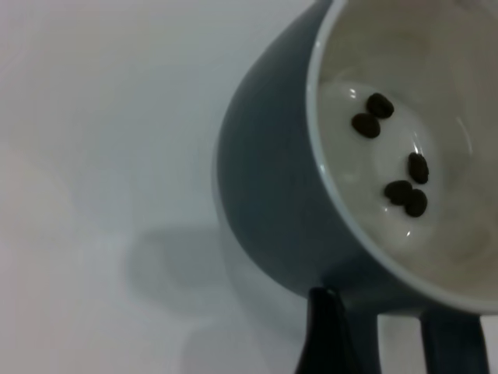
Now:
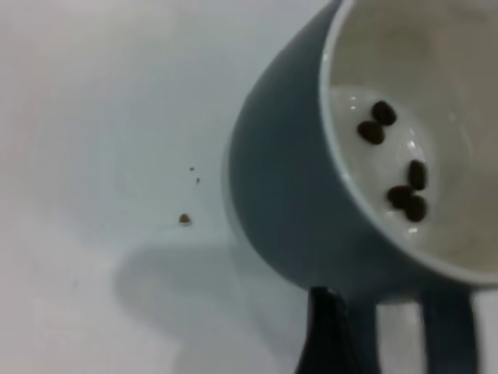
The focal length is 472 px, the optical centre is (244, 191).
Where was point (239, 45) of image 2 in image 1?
out of view
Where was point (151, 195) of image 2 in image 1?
out of view
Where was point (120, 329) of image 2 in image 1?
out of view
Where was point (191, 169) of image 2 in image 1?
out of view
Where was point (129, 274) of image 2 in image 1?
out of view
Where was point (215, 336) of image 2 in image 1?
[101, 47]
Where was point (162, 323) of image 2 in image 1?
[42, 29]
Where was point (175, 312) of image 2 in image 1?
[56, 20]
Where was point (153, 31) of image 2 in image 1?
out of view
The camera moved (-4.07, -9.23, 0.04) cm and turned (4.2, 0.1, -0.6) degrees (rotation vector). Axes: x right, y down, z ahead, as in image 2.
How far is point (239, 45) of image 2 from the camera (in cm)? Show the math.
In image 1: out of view, so can't triangulate
Depth ≈ 19.0 cm
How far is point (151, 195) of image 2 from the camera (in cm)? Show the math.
In image 1: out of view, so can't triangulate
Depth ≈ 17.4 cm
